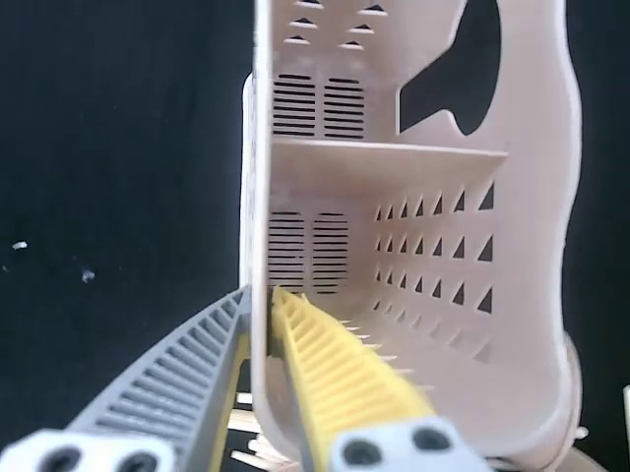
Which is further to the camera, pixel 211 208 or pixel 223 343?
pixel 211 208

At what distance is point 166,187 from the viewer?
0.817 ft

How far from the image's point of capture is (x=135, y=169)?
248mm

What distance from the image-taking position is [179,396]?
0.287 feet

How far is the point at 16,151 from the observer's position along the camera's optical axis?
0.816 feet

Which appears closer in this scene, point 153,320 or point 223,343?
point 223,343

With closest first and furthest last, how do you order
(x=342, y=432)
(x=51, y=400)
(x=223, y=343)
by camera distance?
(x=342, y=432)
(x=223, y=343)
(x=51, y=400)

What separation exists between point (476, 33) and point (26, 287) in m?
0.291

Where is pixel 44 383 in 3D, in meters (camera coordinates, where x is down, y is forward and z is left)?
(0.084, 0.246, 0.142)

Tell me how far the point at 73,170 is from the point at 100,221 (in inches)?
1.26

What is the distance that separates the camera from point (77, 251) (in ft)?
0.807

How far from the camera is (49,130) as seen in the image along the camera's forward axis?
0.249 metres

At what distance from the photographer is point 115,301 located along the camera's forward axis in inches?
9.73

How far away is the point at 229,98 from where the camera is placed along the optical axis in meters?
0.253

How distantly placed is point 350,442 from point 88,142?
0.761 ft

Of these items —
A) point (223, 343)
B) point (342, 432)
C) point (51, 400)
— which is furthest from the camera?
point (51, 400)

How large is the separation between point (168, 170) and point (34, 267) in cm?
9.0

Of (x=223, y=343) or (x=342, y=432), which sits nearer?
(x=342, y=432)

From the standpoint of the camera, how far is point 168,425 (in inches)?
3.18

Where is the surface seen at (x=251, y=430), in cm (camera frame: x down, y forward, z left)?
(11.2, 25.2, 2.9)

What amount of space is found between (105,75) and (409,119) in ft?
0.561

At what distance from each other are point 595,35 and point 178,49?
0.243m

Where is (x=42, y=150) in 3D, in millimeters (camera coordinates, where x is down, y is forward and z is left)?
(-44, 248, 144)
